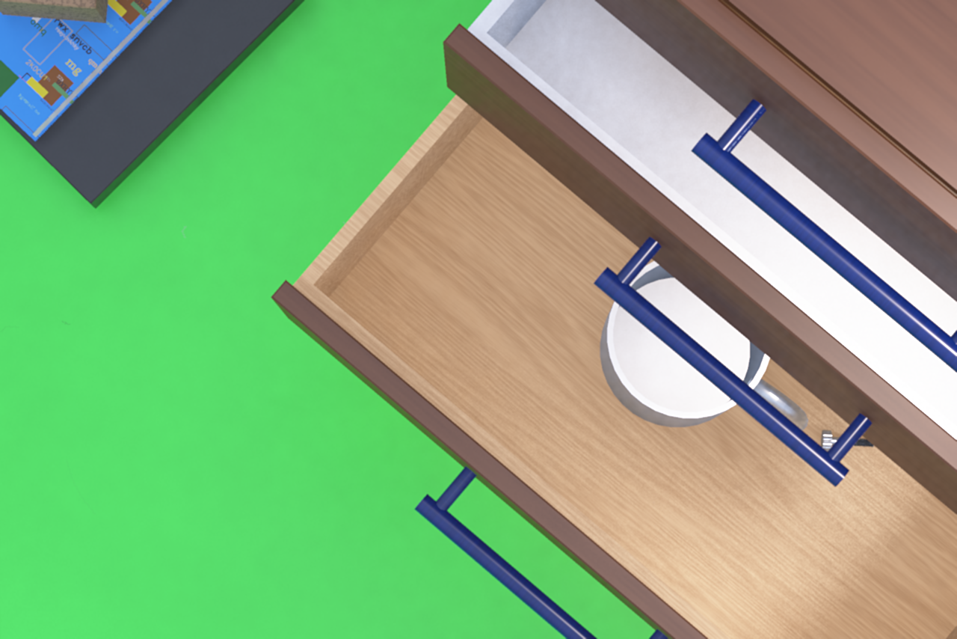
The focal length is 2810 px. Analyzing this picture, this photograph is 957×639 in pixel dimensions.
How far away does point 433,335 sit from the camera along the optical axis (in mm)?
1580

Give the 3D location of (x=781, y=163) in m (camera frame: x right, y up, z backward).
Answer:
(0.156, 0.080, -1.448)

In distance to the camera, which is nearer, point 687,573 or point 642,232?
point 642,232

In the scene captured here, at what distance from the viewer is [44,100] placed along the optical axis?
1.697 metres

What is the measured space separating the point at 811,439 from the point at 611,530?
0.740 ft

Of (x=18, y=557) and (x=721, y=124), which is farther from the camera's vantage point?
(x=18, y=557)

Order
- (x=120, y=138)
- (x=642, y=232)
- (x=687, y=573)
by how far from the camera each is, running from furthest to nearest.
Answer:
(x=120, y=138)
(x=687, y=573)
(x=642, y=232)

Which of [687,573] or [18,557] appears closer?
[687,573]

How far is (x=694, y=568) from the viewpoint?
1.568 m

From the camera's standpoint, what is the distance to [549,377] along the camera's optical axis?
1.577 metres

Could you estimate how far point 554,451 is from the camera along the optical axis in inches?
61.96

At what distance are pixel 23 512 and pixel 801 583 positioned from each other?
0.484 meters

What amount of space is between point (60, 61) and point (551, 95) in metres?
0.455

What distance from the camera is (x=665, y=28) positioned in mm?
1256

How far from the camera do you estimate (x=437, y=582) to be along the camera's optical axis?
1.716m

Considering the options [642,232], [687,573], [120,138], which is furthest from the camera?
[120,138]

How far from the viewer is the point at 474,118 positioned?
1.559 metres

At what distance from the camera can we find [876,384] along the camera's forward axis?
131.2 cm

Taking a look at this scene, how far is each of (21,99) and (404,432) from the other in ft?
1.010

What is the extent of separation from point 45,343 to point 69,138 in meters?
0.127

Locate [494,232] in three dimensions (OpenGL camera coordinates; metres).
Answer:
(0.009, 0.049, -1.585)

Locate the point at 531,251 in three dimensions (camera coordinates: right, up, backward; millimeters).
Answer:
(30, 39, -1584)

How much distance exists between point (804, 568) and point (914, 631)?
0.071m
